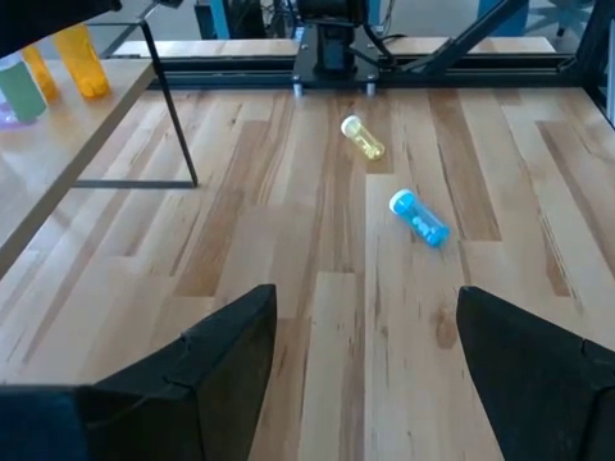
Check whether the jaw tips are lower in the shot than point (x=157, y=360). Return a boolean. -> False
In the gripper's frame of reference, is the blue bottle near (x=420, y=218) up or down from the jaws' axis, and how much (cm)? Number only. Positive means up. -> -6.9
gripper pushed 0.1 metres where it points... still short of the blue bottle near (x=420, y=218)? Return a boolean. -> True
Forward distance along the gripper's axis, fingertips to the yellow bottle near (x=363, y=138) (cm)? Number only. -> 41.8
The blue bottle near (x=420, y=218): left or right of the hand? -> right
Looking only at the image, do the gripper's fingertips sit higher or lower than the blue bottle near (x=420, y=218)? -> Lower
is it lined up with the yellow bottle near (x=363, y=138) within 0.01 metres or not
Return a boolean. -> False
